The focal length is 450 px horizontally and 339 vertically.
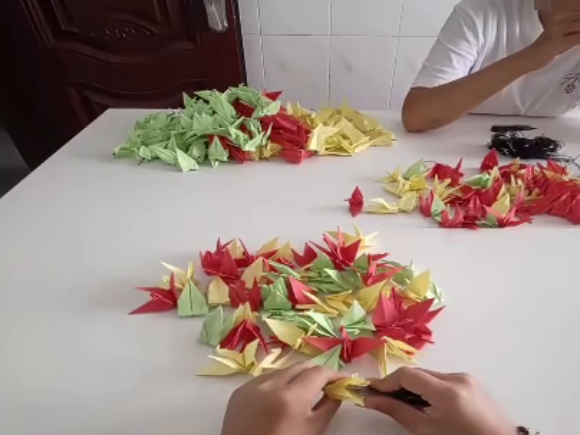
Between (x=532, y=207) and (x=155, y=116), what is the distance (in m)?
0.77

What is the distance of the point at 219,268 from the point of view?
50.3 cm

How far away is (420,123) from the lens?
3.022 feet

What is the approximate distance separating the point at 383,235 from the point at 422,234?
5.3 cm

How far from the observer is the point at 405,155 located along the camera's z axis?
32.37 inches

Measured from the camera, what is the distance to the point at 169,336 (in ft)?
1.40

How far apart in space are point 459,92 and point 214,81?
50.30 inches

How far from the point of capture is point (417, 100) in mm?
927

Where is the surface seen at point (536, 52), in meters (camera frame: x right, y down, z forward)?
(0.372, -0.324, 0.718)

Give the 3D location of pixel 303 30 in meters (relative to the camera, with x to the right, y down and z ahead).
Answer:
(0.061, -0.893, 1.858)

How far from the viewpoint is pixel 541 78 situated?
0.97 m

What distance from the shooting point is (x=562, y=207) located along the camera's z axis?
0.62 metres

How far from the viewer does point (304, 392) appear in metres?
0.28

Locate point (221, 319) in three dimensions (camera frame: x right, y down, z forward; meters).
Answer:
(-0.062, 0.123, 0.408)

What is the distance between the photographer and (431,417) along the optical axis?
0.27 metres
